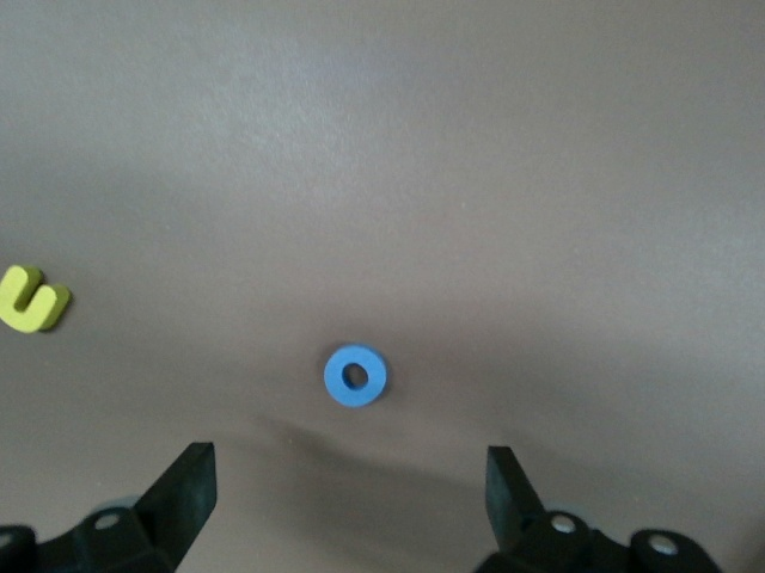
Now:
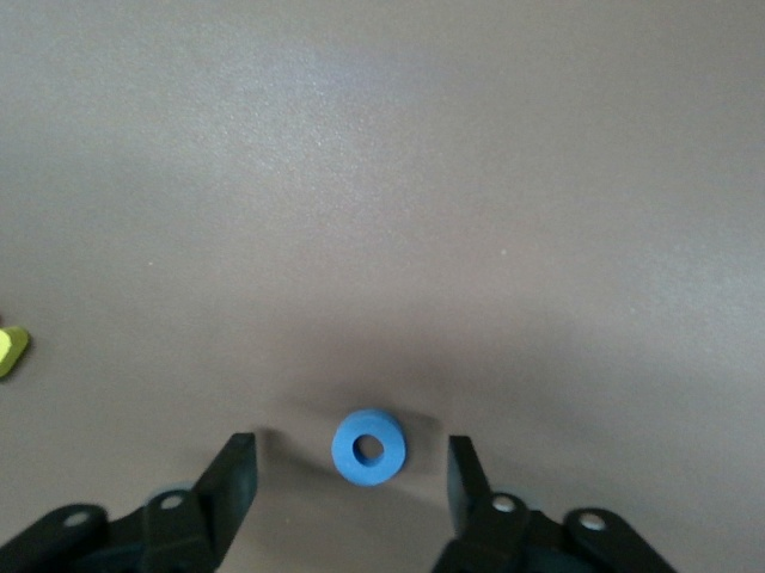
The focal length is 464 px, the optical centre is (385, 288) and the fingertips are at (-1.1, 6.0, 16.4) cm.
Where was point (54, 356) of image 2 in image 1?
[90, 309]
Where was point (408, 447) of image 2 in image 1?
[388, 373]
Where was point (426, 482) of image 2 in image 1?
[405, 405]
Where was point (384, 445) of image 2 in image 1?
[368, 372]
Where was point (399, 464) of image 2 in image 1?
[381, 388]
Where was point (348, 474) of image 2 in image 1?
[337, 397]
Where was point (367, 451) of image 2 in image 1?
[354, 378]
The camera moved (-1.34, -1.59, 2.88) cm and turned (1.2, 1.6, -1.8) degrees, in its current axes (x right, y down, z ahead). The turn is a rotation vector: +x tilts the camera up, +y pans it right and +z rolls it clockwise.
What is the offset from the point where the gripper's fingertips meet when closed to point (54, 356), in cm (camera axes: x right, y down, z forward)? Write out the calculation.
Match in image 1: (90, 309)
Lens distortion: small
Without the rotation = (90, 309) rotated by (-1.2, -1.6, 1.8) degrees = (70, 310)
Disparity in y = 310 - 356 = -46 px
Pixels from centre = 310 - 288 = 22 px
Depth = (focal length * move down - pixels from centre * move ahead) / disparity = (464 * (-1.59) - 22 * 2.88) / (-46) = (-737.76 - 63.36) / (-46) = -801.12 / (-46) = 17.4 cm
Right of the camera ≈ -12.6 cm
Down from the camera ≈ 2.6 cm
From the fingertips = (right, down, depth) - fingertips = (-12.6, 2.6, 17.4) - (-1.1, 6.0, 16.4) = (-11.5, -3.4, 1.0) cm
Between the fingers? no
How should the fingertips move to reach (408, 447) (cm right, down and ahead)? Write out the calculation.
Match in image 1: (388, 373)
Lens distortion: small
Without the rotation = (388, 373) rotated by (-1.2, -1.6, 1.8) degrees = (372, 383)
Disparity in y = 383 - 447 = -64 px
Pixels from centre = 383 - 288 = 95 px
Depth = (focal length * move down - pixels from centre * move ahead) / disparity = (464 * (-1.59) - 95 * 2.88) / (-64) = (-737.76 - 273.6) / (-64) = -1011.36 / (-64) = 15.8 cm
Right of the camera = (x - centre x) * depth / focal length = (408 - 385) * 15.8 / 464 = 0.8 cm
Down from the camera = (y - centre y) * depth / focal length = (447 - 288) * 15.8 / 464 = 5.4 cm
From the fingertips = (right, down, depth) - fingertips = (0.8, 5.4, 15.8) - (-1.1, 6.0, 16.4) = (1.9, -0.6, -0.6) cm
Between the fingers? yes
